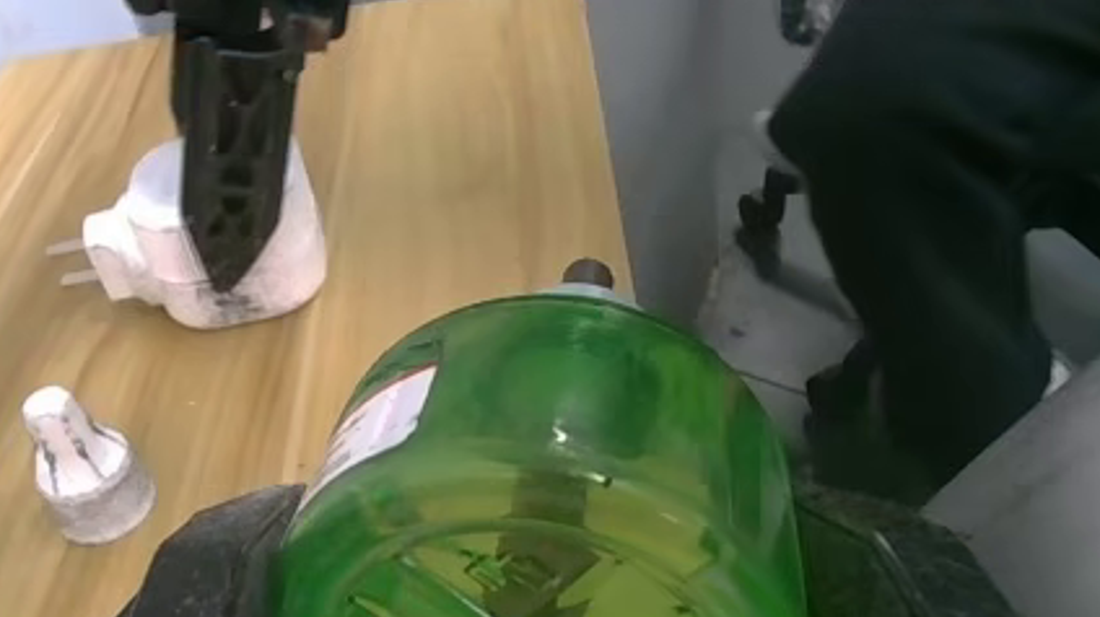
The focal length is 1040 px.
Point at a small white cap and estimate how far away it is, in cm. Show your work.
Pixel: (94, 483)
Endpoints: (41, 389), (123, 536)
Apparent span = sqrt((123 - 41)^2 + (536 - 389)^2) = 168 px
Physical span: about 4.4 cm
Distance from the camera = focal length * physical span / apparent span = 1040 * 4.4 / 168 = 27.2 cm
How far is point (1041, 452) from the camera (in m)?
0.296
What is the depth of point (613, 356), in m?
0.086
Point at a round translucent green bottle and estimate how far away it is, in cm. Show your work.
Pixel: (543, 600)
Endpoints: (279, 607), (796, 538)
Apparent span = sqrt((796 - 279)^2 + (607 - 538)^2) = 522 px
Physical span: about 4.1 cm
Distance from the camera = focal length * physical span / apparent span = 1040 * 4.1 / 522 = 8.2 cm
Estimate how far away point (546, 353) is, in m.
0.086
